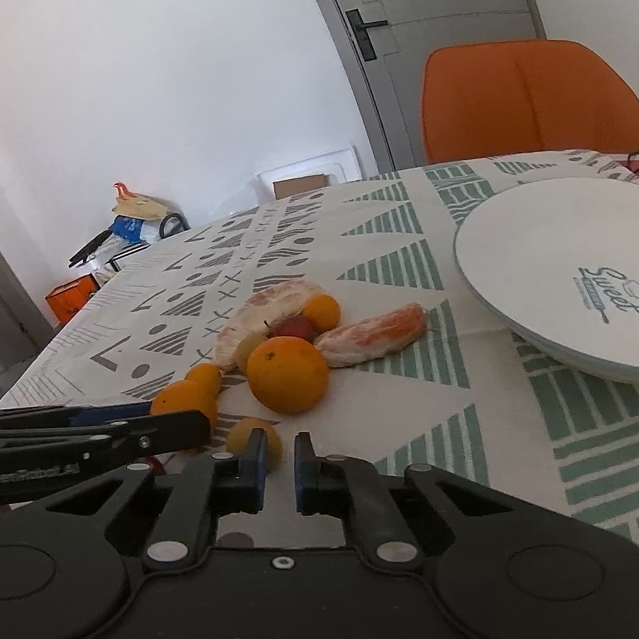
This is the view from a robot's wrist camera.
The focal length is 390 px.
is the orange located at 288,374 thinner than 2cm across
no
camera to the white plate located at 584,265 distance pls
Reply in plain English.
It's 19.4cm away.
